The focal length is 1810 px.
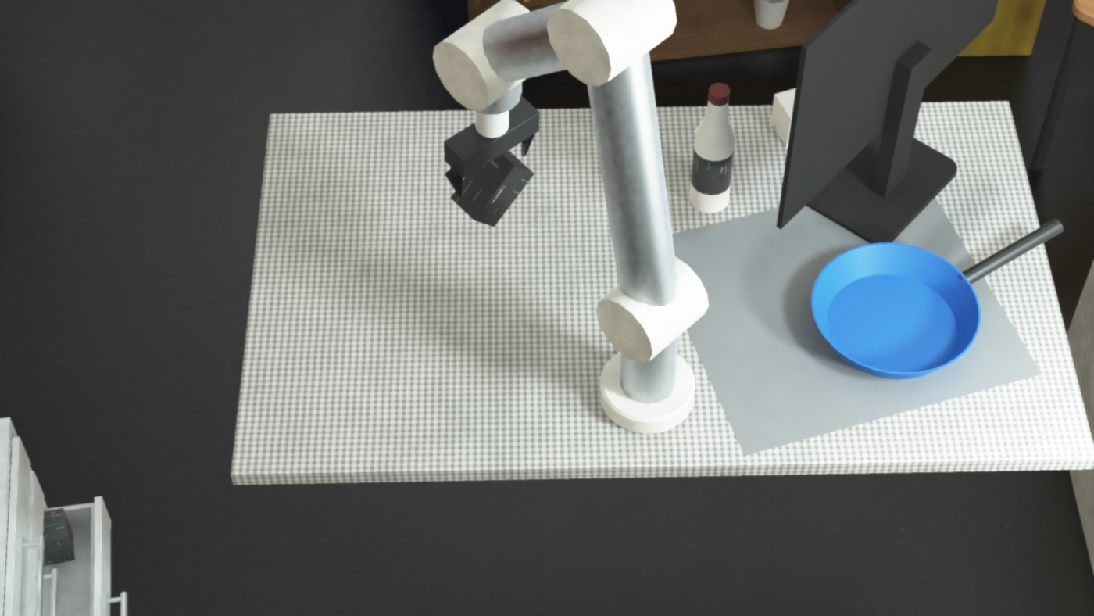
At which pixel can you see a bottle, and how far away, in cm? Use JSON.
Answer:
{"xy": [713, 154], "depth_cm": 265.3}

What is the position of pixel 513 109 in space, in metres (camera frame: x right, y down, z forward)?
(-0.045, -0.267, 2.430)

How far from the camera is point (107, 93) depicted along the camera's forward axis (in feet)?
13.263

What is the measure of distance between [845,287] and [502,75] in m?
0.694

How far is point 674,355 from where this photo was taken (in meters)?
2.436

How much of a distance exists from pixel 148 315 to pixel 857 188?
156.5cm

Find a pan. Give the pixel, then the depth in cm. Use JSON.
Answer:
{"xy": [906, 305], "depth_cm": 263.5}

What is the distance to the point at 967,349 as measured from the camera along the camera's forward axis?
253.3cm

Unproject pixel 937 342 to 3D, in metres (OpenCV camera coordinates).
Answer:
(0.559, 0.050, 2.592)

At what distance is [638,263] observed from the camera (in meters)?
2.281

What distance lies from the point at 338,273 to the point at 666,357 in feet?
1.807

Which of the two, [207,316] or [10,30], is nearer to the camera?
[207,316]

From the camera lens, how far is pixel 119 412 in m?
3.502

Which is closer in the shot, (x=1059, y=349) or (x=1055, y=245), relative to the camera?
(x=1059, y=349)

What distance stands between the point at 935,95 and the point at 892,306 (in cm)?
150.7

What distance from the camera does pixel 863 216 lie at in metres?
2.734

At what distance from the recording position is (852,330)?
8.553 ft

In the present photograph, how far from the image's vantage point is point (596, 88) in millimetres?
2103

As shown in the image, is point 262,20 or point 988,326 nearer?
point 988,326
